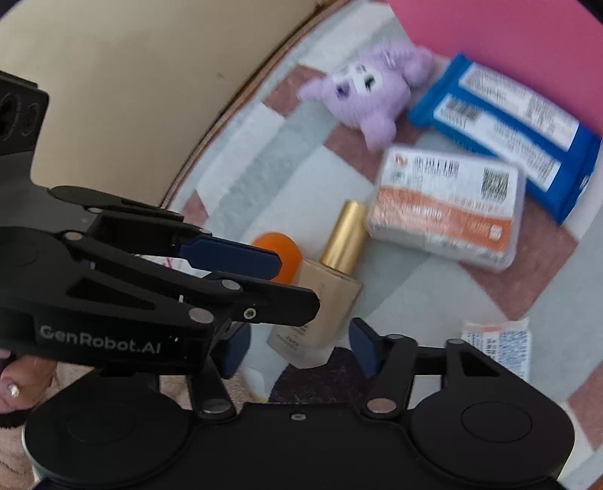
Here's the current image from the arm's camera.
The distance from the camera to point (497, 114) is 129 millimeters.
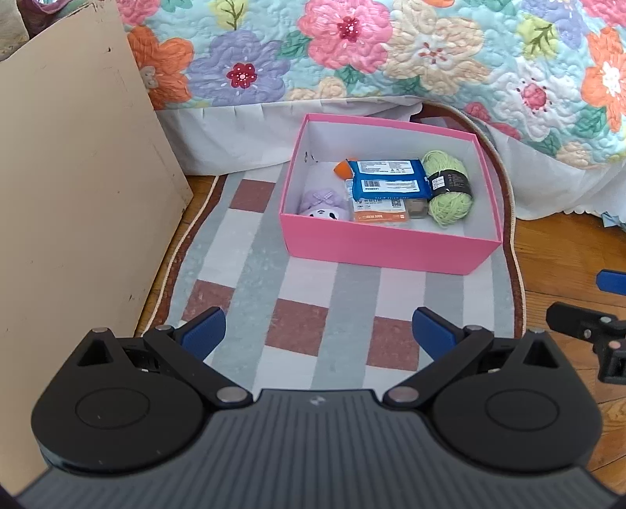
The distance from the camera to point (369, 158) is 502 millimeters.
